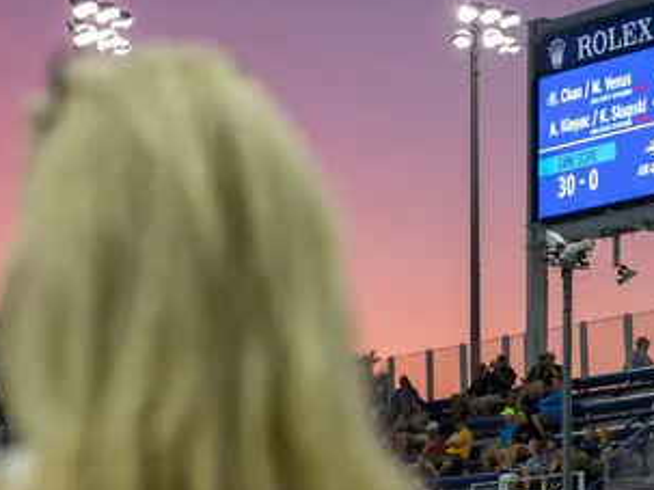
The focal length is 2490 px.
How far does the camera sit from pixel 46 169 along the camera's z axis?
1978 millimetres

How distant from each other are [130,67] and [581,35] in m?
35.5

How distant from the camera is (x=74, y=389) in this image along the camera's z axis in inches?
74.8

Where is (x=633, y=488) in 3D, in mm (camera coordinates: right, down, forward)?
(3448, 2745, 27919)

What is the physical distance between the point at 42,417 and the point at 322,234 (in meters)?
0.28

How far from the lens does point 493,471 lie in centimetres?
3074

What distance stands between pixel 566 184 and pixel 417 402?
13.2 feet

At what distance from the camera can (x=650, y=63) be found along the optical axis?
35412 millimetres

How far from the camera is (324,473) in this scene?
194 centimetres

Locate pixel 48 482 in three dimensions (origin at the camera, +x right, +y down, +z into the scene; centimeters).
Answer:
(-21, 18, 187)

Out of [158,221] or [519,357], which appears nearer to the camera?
[158,221]

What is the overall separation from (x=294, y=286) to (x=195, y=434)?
0.51 ft

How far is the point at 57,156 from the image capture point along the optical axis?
198 centimetres

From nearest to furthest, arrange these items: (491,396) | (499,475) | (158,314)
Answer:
1. (158,314)
2. (499,475)
3. (491,396)

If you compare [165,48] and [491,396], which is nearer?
[165,48]

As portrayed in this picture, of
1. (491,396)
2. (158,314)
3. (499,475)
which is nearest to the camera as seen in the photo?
(158,314)

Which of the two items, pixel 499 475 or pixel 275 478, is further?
pixel 499 475

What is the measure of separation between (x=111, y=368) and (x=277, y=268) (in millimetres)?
156

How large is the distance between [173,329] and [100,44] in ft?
100

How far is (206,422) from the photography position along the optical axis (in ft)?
6.23

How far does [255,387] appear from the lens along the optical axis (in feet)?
6.28

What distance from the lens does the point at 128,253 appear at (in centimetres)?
193

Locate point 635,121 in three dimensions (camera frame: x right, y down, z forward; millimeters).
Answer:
(4440, -1770, 35671)
